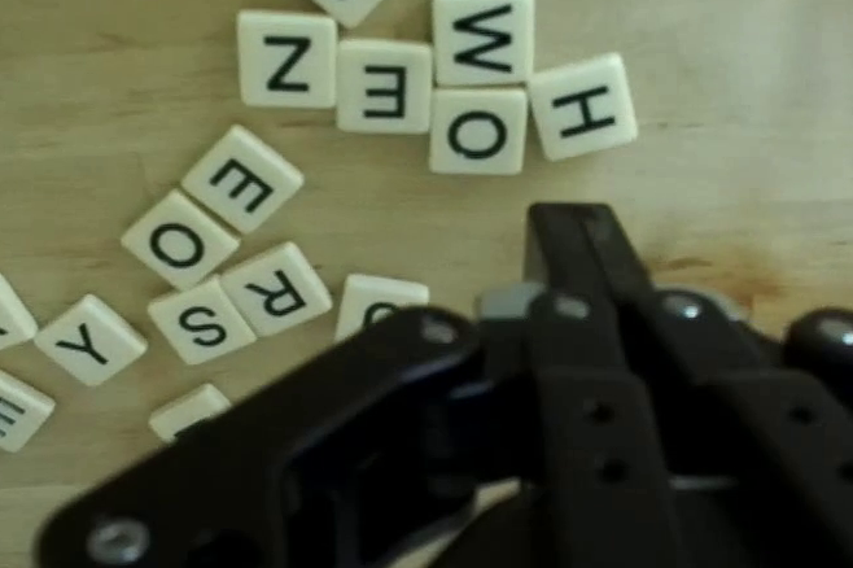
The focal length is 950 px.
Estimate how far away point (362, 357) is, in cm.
11.5
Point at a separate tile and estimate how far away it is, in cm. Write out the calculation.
Position in the image: (245, 178)
Edges: (209, 152), (277, 210)
Size in pixels = sqrt((277 - 209)^2 + (210 - 152)^2) = 89 px
Actual size: about 1.8 cm
Distance from the camera = focal length * actual size / size in pixels = 950 * 1.8 / 89 = 19.2 cm
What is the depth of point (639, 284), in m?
0.14
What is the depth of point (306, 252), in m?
0.21
